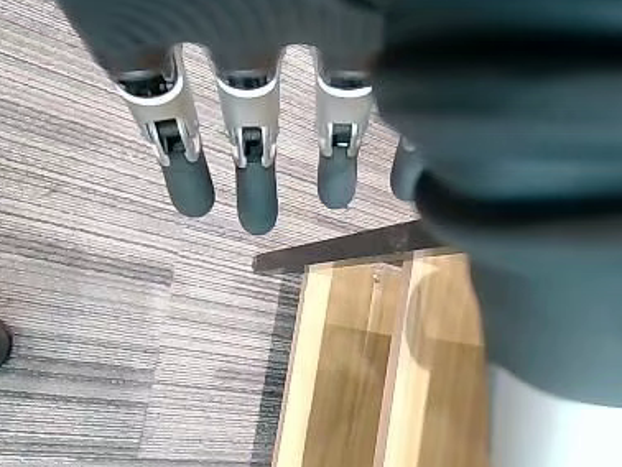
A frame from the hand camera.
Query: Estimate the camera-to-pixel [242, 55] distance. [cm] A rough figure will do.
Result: 9 cm.
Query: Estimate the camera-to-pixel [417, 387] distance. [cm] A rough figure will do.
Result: 37 cm.
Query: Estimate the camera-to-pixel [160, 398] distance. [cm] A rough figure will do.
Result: 53 cm.
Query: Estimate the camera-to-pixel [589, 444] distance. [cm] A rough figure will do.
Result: 7 cm.
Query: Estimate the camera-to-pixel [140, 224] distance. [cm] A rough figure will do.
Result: 55 cm.
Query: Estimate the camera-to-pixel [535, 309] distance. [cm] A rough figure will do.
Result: 7 cm.
